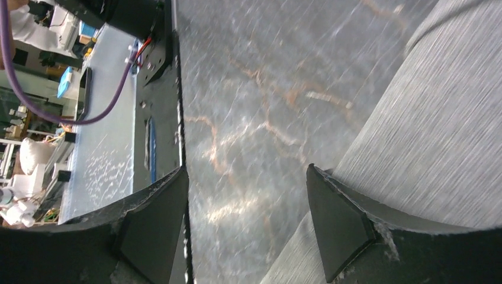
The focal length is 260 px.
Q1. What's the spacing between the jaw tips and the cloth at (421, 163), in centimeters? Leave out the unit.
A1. 8.7

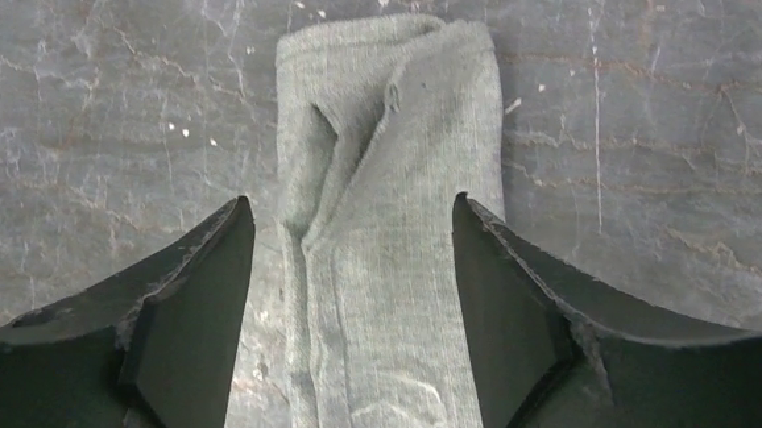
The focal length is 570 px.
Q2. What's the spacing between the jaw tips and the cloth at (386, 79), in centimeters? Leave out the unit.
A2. 7.5

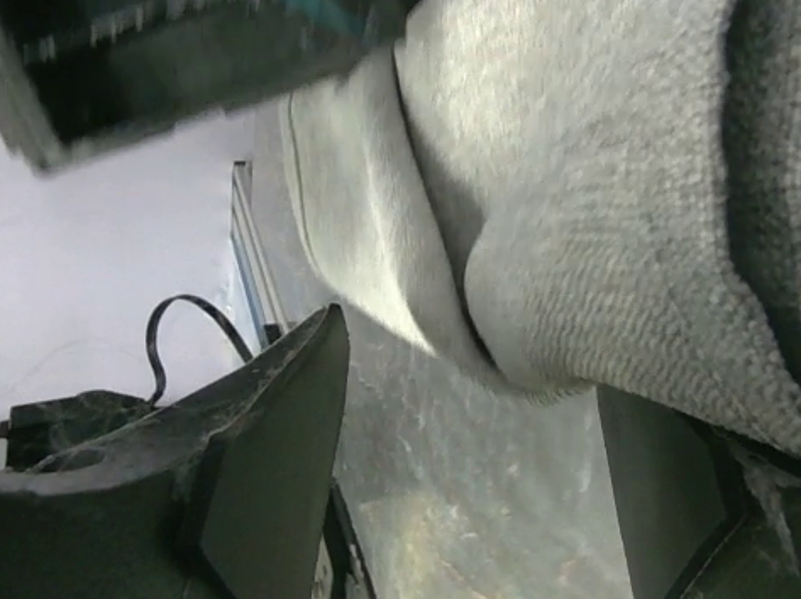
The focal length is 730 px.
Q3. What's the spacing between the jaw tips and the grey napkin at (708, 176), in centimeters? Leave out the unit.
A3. 8.1

